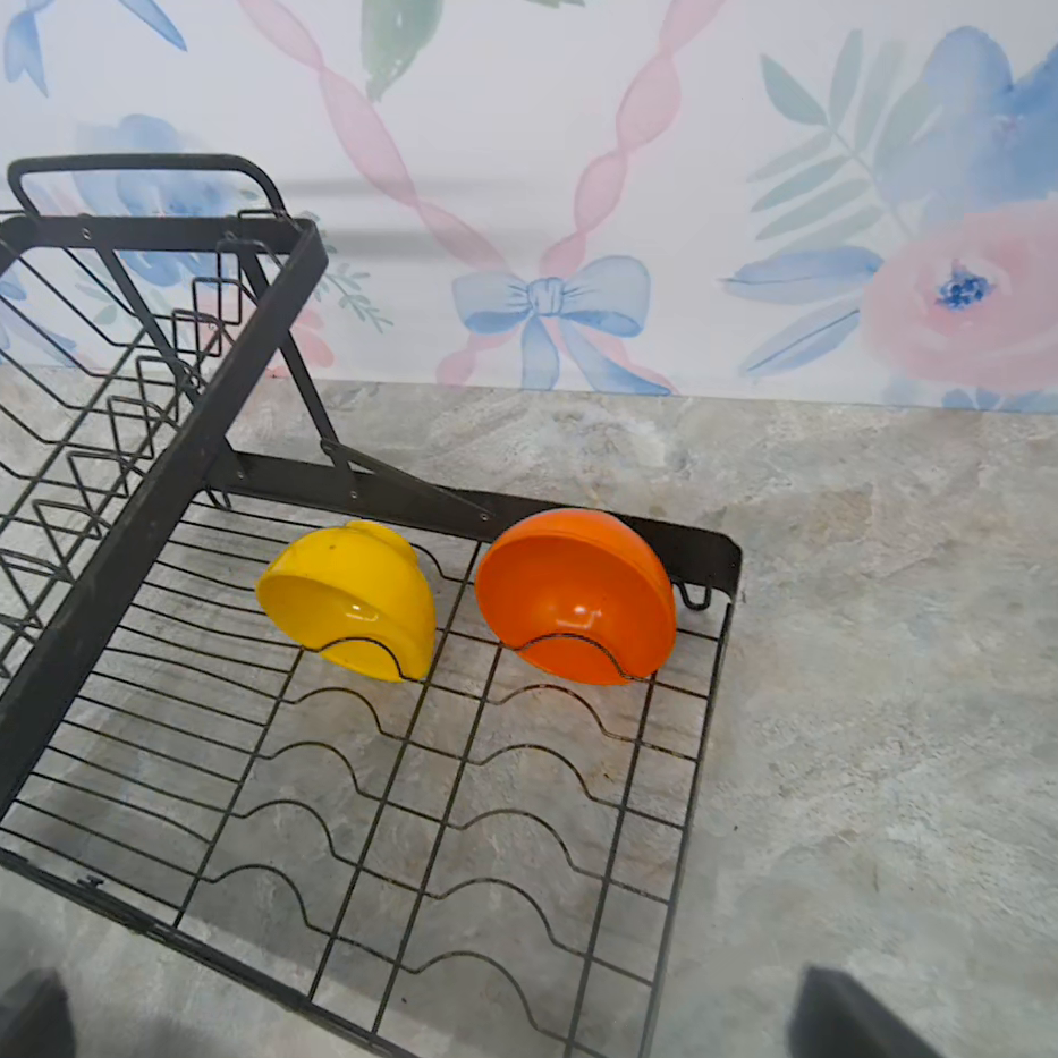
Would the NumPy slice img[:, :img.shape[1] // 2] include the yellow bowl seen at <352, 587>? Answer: Yes.
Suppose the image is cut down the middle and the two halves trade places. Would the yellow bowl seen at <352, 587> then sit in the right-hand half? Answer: Yes.
